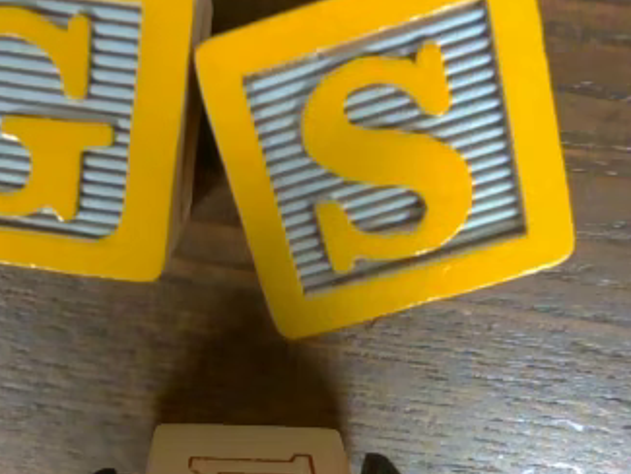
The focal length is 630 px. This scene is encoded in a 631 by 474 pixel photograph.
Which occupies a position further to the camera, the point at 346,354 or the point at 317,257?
the point at 346,354

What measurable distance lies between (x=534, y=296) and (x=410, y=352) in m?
0.020

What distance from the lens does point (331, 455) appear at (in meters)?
0.093

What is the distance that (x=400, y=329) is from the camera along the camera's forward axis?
0.100m

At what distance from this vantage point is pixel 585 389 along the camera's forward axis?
106mm

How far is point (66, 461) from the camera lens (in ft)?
0.327

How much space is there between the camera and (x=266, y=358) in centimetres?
9.9

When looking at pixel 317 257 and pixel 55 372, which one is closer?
pixel 317 257

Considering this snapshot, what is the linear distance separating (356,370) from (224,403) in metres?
0.022

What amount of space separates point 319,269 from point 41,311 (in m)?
0.053

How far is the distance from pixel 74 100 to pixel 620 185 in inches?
3.07

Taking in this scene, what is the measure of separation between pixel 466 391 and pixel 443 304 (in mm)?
16

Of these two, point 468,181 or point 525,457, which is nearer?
point 468,181

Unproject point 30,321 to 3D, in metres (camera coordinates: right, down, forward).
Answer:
(-0.045, 0.013, 0.093)

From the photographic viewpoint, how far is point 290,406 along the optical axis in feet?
0.332

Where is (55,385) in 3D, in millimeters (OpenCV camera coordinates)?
(-42, 24, 96)

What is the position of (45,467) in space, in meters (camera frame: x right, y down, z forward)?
(-0.046, 0.039, 0.100)

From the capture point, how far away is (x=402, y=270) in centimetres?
6.3

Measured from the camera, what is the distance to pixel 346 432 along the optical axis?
0.339 feet

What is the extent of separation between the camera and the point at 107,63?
2.21 inches

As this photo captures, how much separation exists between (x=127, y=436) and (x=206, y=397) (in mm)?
15
